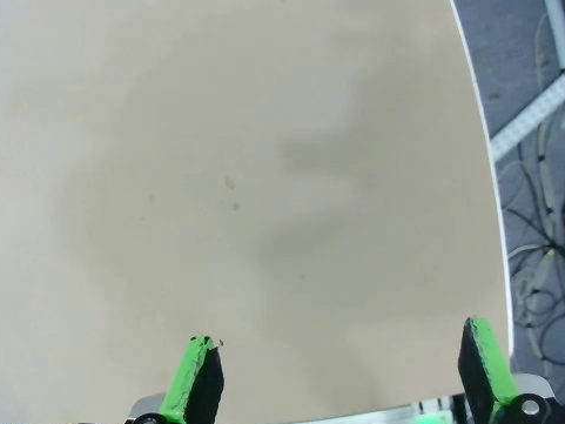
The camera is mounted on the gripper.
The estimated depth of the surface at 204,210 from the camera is three hundred ninety-seven millimetres.
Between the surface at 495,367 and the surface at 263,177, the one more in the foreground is the surface at 495,367.
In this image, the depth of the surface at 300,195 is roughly three hundred eighty-four millimetres.
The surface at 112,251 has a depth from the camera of four hundred twenty-two millimetres.
